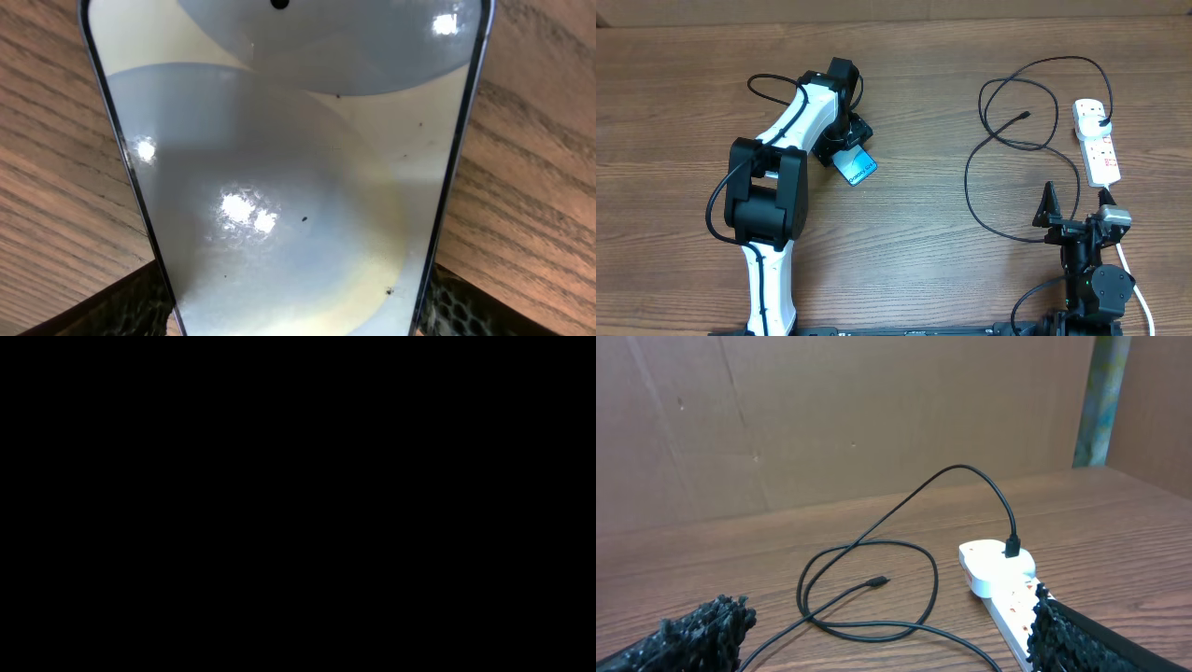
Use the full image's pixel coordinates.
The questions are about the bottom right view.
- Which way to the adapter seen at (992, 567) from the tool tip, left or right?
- Right.
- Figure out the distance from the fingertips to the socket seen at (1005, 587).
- 24.6 centimeters.
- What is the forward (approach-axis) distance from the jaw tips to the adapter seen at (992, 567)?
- 18.3 centimeters.
